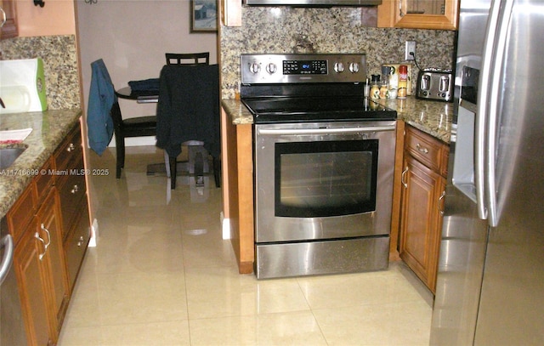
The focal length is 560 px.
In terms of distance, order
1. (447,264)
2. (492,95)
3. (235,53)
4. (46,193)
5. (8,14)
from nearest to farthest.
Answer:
1. (492,95)
2. (447,264)
3. (46,193)
4. (8,14)
5. (235,53)

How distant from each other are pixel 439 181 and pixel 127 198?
272 centimetres

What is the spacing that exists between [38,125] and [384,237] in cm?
193

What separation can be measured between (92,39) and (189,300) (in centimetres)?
414

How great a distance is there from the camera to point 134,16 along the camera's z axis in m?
6.16

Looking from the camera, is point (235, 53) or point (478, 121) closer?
point (478, 121)

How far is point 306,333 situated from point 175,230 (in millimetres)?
1548

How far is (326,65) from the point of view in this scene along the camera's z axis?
346 cm

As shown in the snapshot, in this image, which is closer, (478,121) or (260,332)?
(478,121)

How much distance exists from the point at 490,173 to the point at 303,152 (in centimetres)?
144

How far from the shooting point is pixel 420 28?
3178 mm

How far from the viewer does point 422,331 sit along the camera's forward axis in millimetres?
2600

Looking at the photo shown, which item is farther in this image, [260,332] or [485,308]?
[260,332]

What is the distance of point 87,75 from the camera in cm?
618

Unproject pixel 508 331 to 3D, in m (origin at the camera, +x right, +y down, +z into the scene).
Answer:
(0.68, 0.46, 1.62)

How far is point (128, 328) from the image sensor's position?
2.63 metres

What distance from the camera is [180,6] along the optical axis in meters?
6.26

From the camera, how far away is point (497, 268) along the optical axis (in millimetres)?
1657

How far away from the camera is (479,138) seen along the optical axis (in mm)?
1562

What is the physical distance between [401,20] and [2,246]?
7.79 feet

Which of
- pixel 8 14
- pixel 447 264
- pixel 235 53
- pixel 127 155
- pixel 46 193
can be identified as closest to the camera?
pixel 447 264

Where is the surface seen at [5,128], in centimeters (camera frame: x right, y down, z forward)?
(-130, -22, 275)

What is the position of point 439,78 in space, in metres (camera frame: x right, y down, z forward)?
(1.00, -0.56, 3.35)
